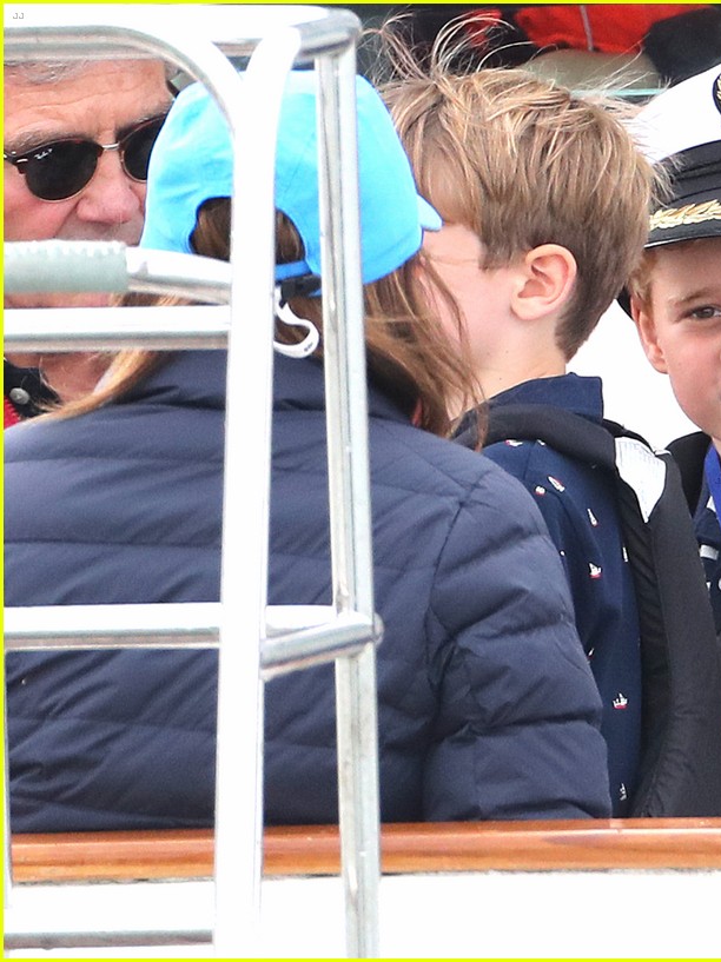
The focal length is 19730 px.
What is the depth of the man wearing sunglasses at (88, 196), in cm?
1611.1
